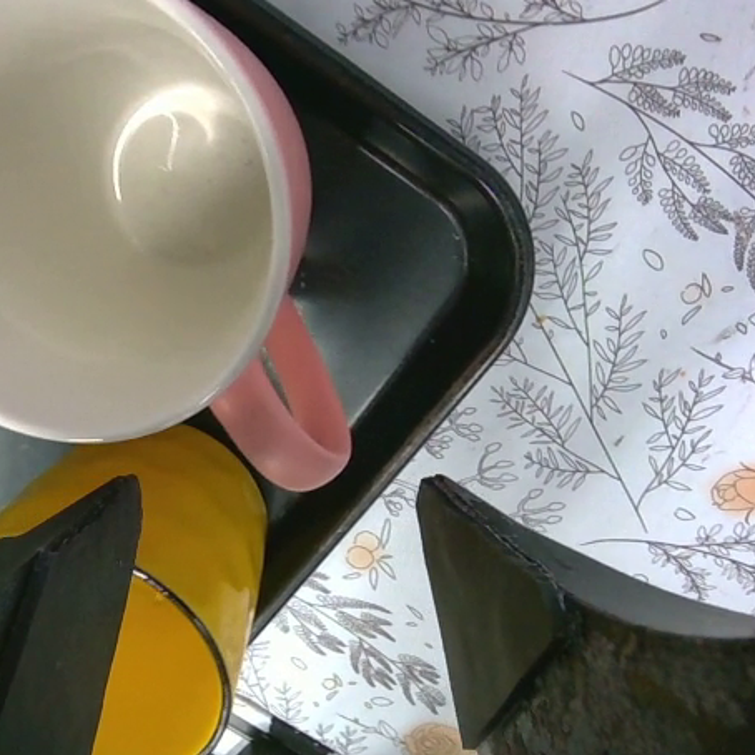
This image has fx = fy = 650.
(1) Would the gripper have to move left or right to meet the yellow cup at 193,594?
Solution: left
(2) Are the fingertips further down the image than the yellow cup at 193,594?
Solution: no
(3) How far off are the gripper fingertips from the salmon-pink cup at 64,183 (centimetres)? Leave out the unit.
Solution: 8.7
